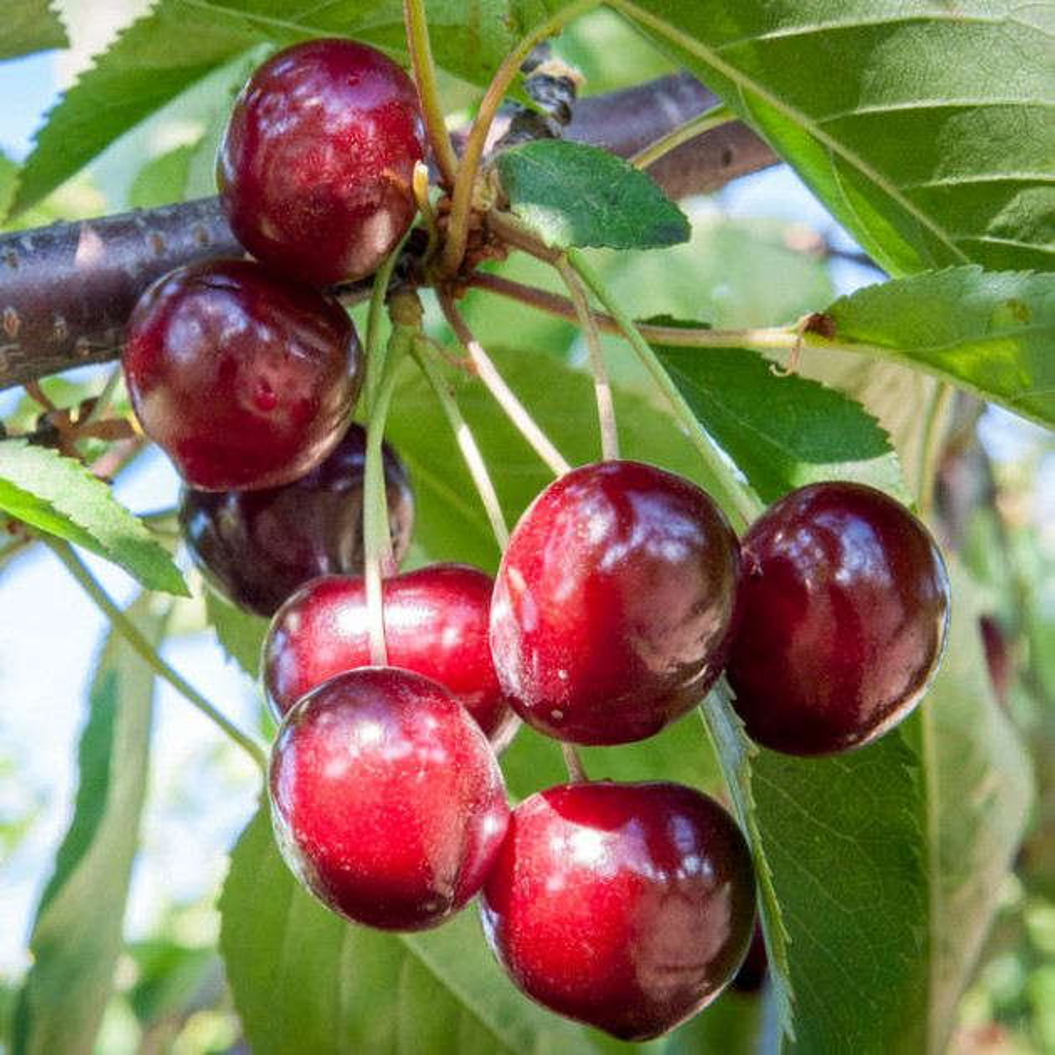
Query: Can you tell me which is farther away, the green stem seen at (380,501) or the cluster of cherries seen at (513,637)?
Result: the green stem
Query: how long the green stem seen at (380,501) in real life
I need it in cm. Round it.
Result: 3 centimetres
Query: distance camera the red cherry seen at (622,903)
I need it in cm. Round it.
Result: 18 centimetres
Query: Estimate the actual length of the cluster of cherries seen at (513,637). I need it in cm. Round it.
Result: 9 centimetres
